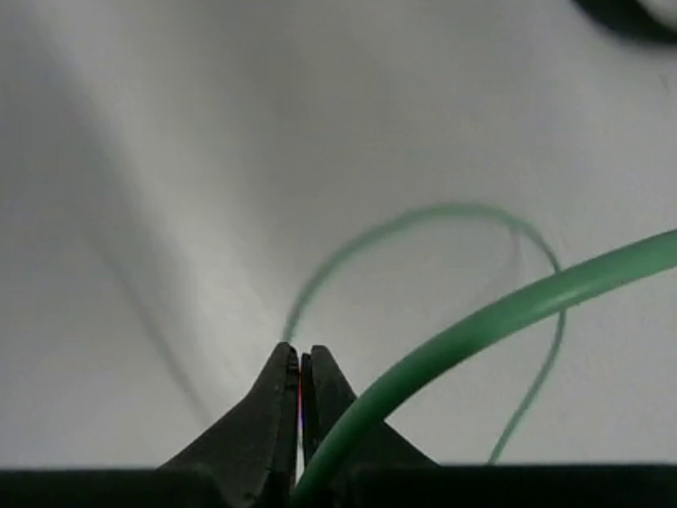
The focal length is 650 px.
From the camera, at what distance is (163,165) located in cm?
28.7

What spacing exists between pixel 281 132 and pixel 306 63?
0.035m

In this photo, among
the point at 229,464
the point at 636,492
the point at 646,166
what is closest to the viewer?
the point at 636,492

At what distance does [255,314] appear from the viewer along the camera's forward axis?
0.304 m

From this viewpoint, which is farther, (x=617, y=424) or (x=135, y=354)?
(x=617, y=424)

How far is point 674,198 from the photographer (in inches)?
14.53

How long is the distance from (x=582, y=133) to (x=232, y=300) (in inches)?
8.04

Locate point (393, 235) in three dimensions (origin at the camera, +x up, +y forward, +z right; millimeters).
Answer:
(9, 321, 27)

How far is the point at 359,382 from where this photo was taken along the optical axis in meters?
0.321

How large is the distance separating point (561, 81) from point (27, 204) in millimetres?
270

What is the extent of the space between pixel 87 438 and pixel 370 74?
214mm

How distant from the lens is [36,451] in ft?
0.916

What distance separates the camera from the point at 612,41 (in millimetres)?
351

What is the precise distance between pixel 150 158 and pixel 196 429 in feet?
0.417

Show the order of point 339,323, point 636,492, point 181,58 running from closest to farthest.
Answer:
point 636,492, point 181,58, point 339,323

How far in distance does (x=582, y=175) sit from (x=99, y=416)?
0.272 meters

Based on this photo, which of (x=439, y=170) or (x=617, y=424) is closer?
(x=439, y=170)

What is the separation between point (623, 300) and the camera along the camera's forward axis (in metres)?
0.363

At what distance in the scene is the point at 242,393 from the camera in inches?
11.98

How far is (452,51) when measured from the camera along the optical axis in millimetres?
324

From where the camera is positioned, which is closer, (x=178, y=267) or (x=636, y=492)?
(x=636, y=492)

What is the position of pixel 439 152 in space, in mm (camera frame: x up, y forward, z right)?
(51, 326, 50)

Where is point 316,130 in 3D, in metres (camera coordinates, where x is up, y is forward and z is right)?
(0.058, 0.306, -0.011)
